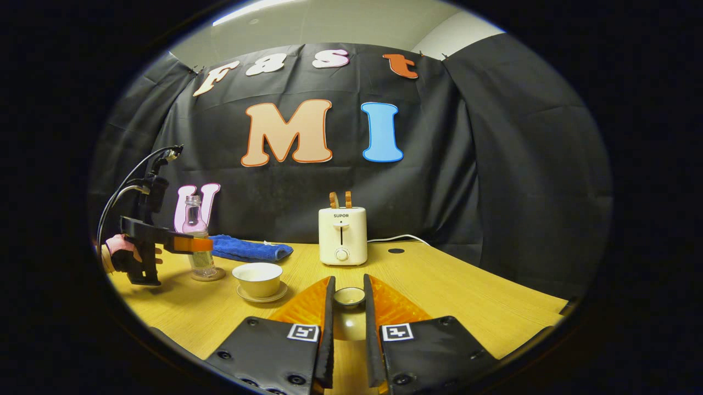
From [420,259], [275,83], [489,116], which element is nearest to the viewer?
[420,259]

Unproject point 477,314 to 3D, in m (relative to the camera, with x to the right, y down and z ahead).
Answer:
(0.181, 0.186, 0.158)

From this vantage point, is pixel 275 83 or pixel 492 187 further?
pixel 275 83

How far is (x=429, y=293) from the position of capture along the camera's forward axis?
0.26 m

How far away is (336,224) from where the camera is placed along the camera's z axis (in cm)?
43.3

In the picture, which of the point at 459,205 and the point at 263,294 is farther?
the point at 459,205

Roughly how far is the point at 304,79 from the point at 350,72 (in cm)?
23.5

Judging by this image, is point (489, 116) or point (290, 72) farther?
point (290, 72)

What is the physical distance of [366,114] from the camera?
686 mm

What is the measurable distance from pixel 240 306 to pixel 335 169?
603 mm

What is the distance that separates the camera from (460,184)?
651 mm

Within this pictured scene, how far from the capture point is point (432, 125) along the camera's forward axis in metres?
0.68

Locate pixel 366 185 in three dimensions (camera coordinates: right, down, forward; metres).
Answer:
(0.052, -0.072, 0.701)

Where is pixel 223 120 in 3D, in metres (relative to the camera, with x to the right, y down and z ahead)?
(-0.637, -0.453, 0.610)

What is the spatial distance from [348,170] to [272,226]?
0.42m

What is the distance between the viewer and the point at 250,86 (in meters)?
0.62

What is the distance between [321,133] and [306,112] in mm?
136

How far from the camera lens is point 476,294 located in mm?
215

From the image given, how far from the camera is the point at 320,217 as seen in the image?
0.47 meters

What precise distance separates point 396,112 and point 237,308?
91.5 centimetres

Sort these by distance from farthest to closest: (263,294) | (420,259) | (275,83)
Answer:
(275,83) > (420,259) > (263,294)

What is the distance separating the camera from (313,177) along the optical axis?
68.0cm

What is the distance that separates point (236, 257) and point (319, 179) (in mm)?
443
